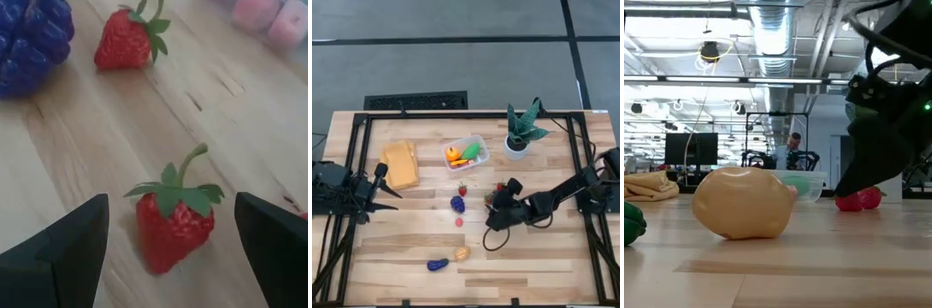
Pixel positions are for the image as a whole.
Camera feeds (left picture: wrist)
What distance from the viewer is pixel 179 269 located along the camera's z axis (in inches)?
4.86

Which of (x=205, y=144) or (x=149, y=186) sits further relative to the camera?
(x=205, y=144)

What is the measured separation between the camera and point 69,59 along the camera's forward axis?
0.172m

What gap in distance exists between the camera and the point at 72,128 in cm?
14.9

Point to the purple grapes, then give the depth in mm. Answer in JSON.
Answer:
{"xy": [19, 43], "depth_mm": 128}

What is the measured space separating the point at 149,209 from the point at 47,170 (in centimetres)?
5.9

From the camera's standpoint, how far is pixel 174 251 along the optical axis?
0.355 feet

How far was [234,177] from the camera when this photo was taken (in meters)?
0.150

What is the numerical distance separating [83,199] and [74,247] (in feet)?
0.212

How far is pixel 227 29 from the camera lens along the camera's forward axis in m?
0.210

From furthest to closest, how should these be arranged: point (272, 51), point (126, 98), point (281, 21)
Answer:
point (272, 51) → point (281, 21) → point (126, 98)

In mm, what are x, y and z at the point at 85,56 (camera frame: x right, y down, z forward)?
(-43, -62, 175)

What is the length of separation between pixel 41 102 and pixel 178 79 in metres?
0.084

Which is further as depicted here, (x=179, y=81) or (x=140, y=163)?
(x=179, y=81)

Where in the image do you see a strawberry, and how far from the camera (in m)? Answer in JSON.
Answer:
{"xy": [172, 217], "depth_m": 0.104}

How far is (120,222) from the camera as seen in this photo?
12.9 centimetres

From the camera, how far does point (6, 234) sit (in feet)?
0.388

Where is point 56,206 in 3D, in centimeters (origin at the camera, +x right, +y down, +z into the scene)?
(-4.5, 2.5, 12.8)
